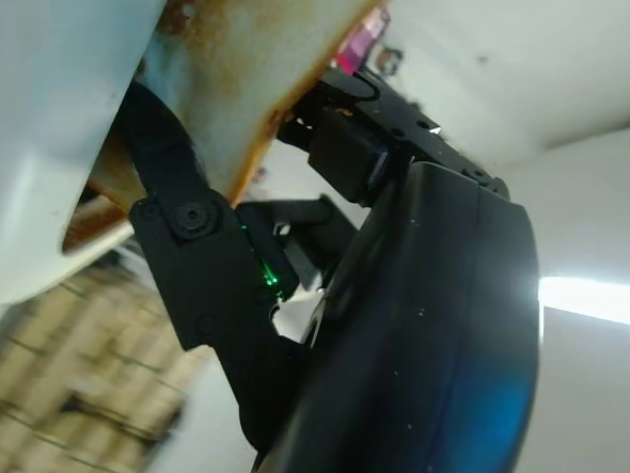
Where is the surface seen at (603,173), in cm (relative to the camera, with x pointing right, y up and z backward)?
(174.2, 38.0, -192.7)

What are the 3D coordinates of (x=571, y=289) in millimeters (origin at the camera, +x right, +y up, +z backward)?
(1156, -240, -1448)

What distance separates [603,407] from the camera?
109.5 cm

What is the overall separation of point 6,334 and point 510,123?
3774 millimetres

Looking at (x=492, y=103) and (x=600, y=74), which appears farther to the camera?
(x=492, y=103)

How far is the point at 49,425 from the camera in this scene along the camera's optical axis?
2.004m

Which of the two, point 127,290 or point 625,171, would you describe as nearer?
point 625,171

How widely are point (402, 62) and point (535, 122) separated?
1.110 metres

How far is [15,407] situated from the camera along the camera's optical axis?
1.916 meters

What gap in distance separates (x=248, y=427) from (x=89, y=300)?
259.4cm

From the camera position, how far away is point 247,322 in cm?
6.9

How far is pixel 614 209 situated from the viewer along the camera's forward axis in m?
1.703

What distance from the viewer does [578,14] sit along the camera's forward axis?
175.2cm

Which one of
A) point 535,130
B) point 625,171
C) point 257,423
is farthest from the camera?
point 535,130

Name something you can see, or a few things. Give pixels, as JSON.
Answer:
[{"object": "toast", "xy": [247, 60]}]

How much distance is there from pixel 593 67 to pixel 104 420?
389.0 centimetres

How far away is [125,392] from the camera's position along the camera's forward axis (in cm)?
224.0

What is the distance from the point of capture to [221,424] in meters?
2.402
